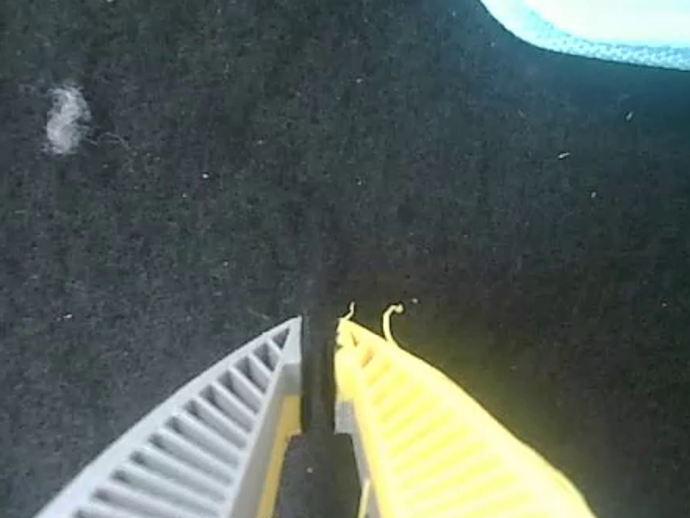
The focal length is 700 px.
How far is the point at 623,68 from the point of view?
160 millimetres

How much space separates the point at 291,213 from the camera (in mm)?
173

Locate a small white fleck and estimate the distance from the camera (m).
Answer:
(63, 116), 0.191 m

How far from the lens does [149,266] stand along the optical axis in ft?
0.586

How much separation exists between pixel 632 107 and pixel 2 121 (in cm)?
16.1

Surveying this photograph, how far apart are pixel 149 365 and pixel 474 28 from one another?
0.371ft

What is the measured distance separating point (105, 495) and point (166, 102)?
0.116 metres

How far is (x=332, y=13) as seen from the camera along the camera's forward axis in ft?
0.587

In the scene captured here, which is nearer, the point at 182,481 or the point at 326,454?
the point at 182,481

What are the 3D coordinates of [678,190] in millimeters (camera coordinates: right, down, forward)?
(74, -15, 153)

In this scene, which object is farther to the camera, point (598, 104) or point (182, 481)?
point (598, 104)

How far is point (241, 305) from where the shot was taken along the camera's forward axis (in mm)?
172

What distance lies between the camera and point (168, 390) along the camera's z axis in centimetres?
17.2

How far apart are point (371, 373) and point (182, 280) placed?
70 millimetres

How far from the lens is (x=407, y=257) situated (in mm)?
164

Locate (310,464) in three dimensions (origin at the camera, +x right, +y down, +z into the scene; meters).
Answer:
(-0.008, 0.047, 0.163)

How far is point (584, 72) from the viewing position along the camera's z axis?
0.529 feet
